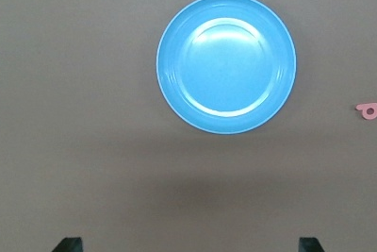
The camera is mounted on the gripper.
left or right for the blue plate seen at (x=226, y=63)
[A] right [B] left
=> [A] right
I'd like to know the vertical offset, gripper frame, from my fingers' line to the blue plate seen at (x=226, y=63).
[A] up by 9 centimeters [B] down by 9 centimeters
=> [A] up by 9 centimeters
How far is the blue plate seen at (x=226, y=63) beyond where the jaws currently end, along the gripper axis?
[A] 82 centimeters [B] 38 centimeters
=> [B] 38 centimeters
